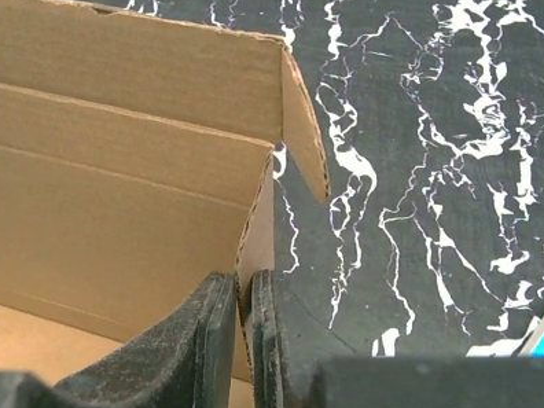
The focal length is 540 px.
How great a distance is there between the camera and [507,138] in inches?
13.20

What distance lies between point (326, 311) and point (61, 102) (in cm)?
17.8

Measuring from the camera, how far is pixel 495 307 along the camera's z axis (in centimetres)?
27.9

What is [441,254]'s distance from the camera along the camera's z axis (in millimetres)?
295

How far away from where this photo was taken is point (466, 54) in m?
0.373

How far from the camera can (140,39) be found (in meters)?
0.128

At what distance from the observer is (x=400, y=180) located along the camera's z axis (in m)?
0.321

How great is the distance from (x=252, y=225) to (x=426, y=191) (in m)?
0.207

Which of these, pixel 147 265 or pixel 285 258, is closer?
pixel 147 265

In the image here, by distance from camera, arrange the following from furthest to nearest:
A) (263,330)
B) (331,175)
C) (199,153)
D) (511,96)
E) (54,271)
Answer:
(511,96) > (331,175) > (54,271) > (199,153) > (263,330)

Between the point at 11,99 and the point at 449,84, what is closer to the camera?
the point at 11,99

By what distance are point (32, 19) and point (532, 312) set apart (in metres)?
0.261

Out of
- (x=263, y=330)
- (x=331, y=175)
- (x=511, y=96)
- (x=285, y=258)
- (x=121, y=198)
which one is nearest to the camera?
(x=263, y=330)

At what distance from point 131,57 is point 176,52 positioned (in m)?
0.013

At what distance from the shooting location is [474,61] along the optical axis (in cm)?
36.9

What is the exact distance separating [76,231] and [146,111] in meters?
0.075

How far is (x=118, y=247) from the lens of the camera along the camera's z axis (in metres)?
0.200

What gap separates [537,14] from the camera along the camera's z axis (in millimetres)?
391

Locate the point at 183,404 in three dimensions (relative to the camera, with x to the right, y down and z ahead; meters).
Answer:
(-0.012, 0.026, 0.070)

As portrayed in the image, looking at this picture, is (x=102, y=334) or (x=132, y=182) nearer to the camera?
(x=132, y=182)

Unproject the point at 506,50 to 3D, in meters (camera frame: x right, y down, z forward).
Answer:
(0.161, -0.106, 0.374)

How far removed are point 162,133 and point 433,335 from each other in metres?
0.188

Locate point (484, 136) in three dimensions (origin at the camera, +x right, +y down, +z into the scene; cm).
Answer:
(13.2, -4.2, 33.6)
